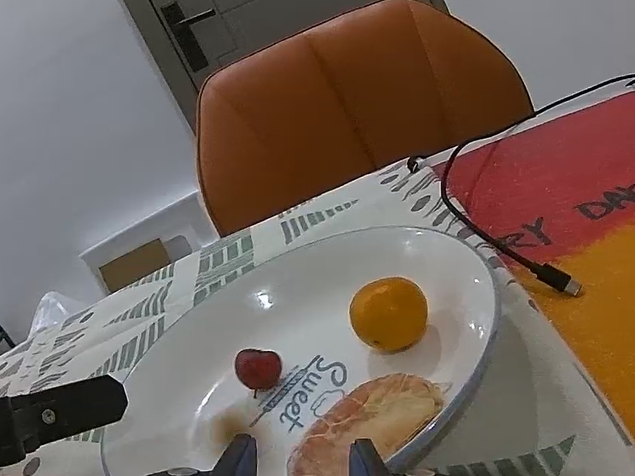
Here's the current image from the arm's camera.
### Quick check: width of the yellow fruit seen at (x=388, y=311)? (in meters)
Around 0.037 meters across.

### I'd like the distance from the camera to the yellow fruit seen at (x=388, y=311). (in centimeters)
24.9 centimeters, roughly.

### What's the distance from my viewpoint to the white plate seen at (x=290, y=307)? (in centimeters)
I'd say 32.5 centimeters.

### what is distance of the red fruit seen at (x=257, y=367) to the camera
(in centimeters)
I'd say 27.6 centimeters.

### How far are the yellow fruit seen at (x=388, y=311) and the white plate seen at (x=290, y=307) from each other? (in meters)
Best guess: 0.088 meters.

